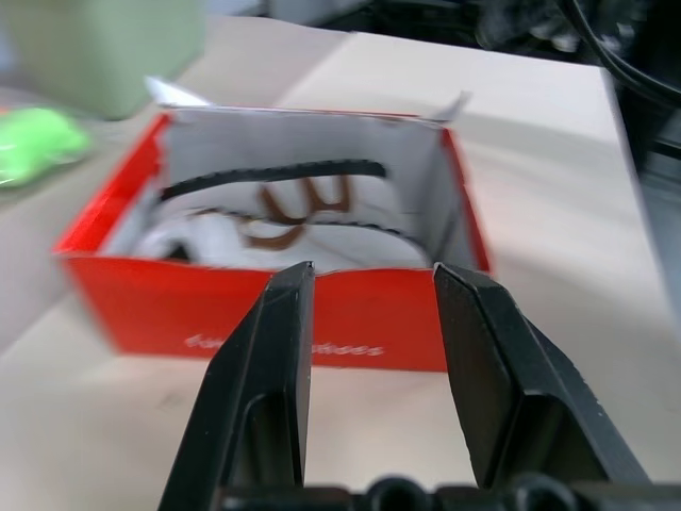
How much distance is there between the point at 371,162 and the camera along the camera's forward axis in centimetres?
28.5

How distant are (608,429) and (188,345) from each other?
21.0 centimetres

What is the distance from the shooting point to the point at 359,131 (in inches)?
11.42

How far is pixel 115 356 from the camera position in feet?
0.776

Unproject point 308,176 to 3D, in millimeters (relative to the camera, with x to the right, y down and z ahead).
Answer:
(-20, -52, 271)

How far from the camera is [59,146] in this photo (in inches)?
14.55

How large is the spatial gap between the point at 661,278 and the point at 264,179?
0.960 ft

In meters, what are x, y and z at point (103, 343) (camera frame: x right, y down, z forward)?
(-0.137, 0.050, 0.242)

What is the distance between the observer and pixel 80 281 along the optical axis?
20.1cm

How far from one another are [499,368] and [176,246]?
0.694ft

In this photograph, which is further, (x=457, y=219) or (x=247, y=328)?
(x=457, y=219)

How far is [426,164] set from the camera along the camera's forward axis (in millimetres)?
292

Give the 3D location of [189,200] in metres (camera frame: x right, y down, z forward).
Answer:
(-0.093, -0.035, 0.262)

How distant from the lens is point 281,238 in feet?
0.835

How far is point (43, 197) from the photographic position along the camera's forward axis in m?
0.348

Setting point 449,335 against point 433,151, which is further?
point 433,151

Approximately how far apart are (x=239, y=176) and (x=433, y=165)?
12.9cm

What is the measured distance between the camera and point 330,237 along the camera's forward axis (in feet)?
0.835

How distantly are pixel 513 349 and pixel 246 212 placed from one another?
22.6 centimetres

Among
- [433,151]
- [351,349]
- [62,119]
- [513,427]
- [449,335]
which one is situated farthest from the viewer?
[62,119]

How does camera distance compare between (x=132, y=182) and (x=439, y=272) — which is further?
(x=132, y=182)

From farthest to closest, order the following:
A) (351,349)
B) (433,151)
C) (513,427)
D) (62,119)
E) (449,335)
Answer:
(62,119), (433,151), (351,349), (449,335), (513,427)

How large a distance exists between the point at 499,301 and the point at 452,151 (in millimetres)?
201
